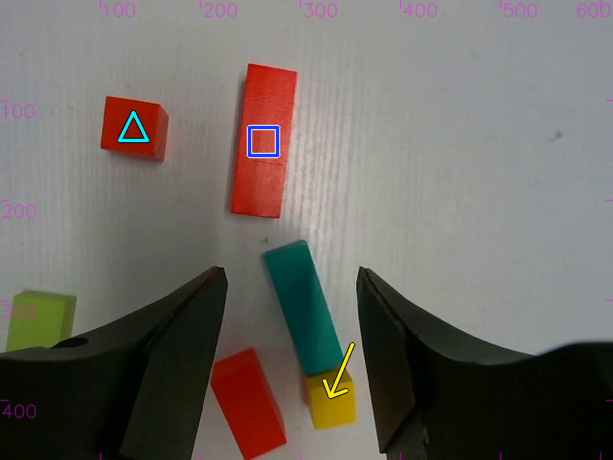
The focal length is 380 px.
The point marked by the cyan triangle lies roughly 10.6cm from the fingertips.
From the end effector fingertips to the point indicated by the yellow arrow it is 9.3cm.
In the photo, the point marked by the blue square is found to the left of the gripper.
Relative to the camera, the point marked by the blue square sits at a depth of 18.8cm.
